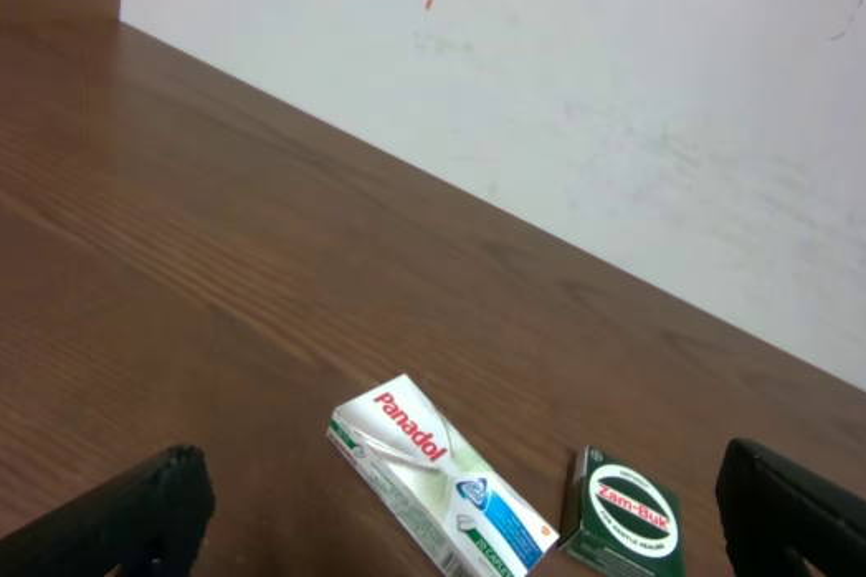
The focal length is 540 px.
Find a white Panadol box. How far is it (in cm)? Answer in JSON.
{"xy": [478, 529], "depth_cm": 24.6}
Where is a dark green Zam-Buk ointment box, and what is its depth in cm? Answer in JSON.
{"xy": [622, 536], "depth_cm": 28.1}
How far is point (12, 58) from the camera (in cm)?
47.9
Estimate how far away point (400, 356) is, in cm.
36.5
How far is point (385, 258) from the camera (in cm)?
45.3
